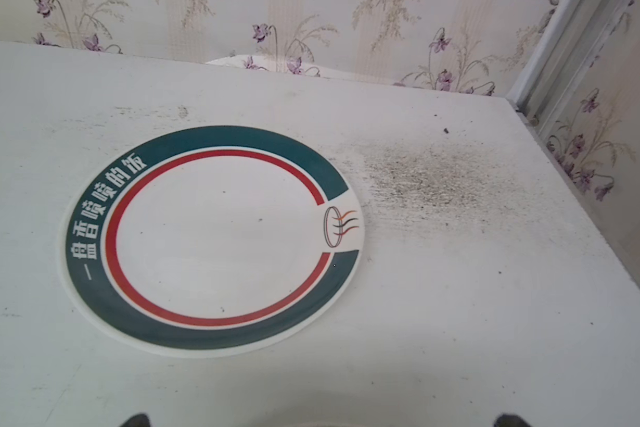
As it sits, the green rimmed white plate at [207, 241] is 15 mm tall.
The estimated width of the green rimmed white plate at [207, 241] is 174 mm.
